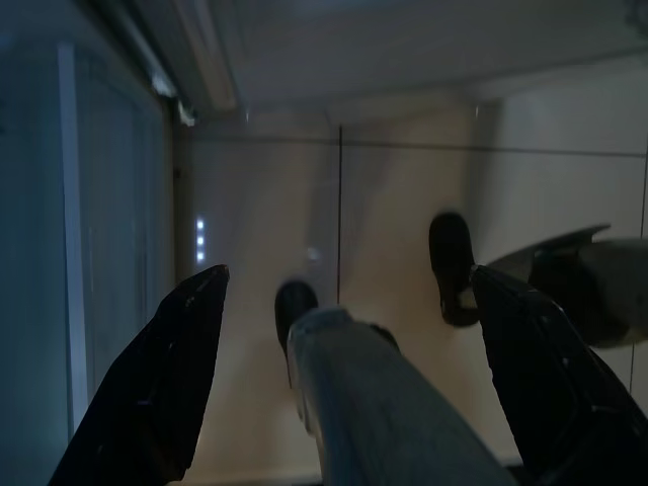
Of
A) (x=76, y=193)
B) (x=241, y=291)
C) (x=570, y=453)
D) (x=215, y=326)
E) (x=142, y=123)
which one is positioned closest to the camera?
(x=570, y=453)

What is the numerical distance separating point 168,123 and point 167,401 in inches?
20.63

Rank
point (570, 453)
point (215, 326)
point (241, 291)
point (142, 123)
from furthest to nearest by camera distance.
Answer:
1. point (241, 291)
2. point (142, 123)
3. point (215, 326)
4. point (570, 453)

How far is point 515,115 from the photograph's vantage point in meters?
0.67

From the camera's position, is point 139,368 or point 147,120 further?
point 147,120

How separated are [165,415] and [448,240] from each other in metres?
0.62

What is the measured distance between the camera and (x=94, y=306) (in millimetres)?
339

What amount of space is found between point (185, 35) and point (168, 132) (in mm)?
248

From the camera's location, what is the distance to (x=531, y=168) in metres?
0.68

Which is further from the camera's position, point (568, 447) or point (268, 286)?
point (268, 286)

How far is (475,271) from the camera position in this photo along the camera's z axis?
10.9 centimetres

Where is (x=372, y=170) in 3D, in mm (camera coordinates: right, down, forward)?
(77, -117, 649)

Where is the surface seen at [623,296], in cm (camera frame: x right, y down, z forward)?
(22.1, 3.9, 29.6)

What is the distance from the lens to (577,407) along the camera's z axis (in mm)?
69

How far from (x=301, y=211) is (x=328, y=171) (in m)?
0.08

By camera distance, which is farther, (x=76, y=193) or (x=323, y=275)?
(x=323, y=275)

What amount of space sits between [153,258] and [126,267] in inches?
2.84

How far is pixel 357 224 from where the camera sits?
650 mm

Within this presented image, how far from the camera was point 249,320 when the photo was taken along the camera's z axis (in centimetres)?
63.0

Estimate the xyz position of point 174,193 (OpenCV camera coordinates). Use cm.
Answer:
(-22.2, -7.4, 59.9)

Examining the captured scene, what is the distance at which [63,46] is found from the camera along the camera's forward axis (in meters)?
0.29

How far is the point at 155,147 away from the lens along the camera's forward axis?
48.4 centimetres

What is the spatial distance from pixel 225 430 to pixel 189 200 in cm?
36.2
